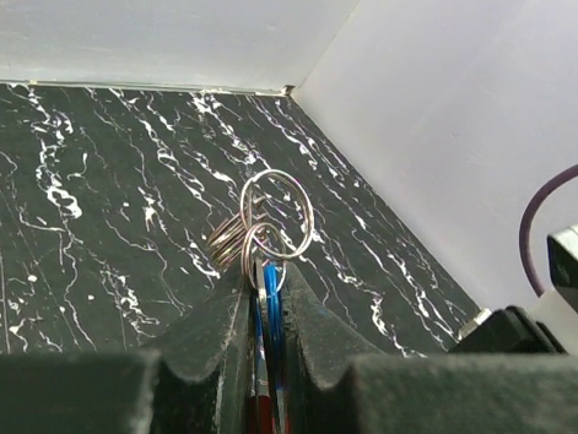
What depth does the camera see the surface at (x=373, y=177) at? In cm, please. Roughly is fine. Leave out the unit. 88
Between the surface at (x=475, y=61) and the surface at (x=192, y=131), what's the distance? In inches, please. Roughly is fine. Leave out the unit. 18
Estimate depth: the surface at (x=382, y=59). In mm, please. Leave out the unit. 860
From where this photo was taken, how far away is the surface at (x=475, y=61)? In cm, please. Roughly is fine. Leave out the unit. 76
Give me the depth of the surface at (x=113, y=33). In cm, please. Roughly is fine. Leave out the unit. 60
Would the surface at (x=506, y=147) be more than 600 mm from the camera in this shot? yes
